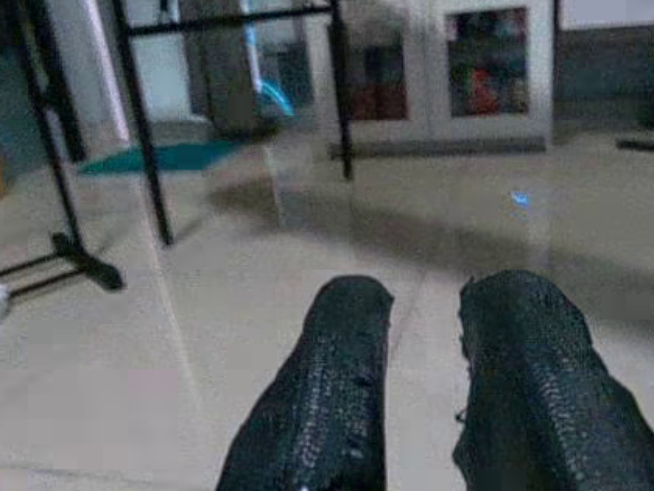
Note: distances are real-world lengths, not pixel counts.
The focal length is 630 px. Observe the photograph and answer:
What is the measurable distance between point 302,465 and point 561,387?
0.028 m

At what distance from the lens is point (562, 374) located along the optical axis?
67mm

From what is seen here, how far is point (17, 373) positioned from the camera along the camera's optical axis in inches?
42.27

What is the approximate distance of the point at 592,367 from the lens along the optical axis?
0.069 meters

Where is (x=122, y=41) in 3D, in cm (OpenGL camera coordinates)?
(-42.0, 42.2, -133.5)

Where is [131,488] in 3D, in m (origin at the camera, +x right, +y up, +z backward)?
(-0.239, -0.300, -0.803)

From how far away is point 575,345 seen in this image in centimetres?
7.2

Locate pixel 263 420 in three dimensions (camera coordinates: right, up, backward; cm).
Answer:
(-0.6, -1.8, -6.6)

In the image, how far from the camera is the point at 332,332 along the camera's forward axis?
3.08 inches

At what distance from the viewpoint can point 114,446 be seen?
0.878 m

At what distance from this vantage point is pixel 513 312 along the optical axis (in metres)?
0.078

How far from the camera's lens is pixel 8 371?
3.552 ft

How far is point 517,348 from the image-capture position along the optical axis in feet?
0.238
